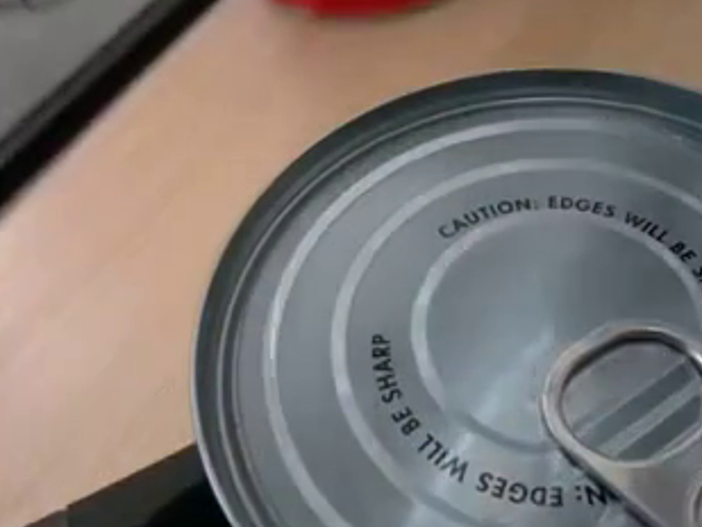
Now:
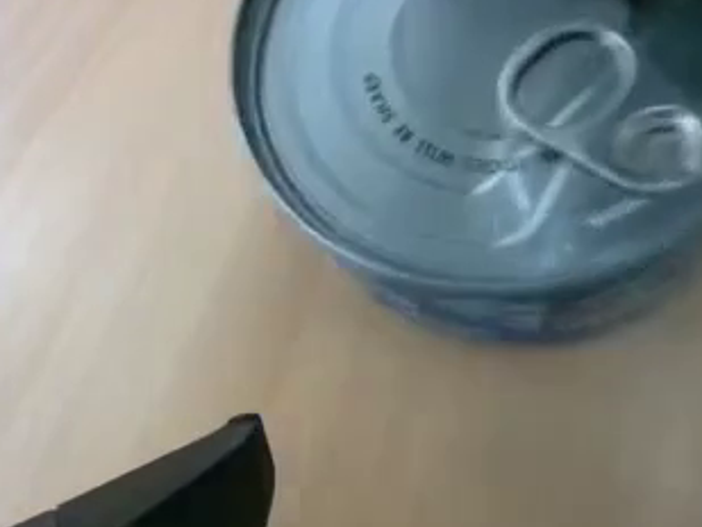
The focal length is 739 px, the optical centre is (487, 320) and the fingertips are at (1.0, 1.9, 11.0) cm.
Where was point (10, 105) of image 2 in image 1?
[60, 266]
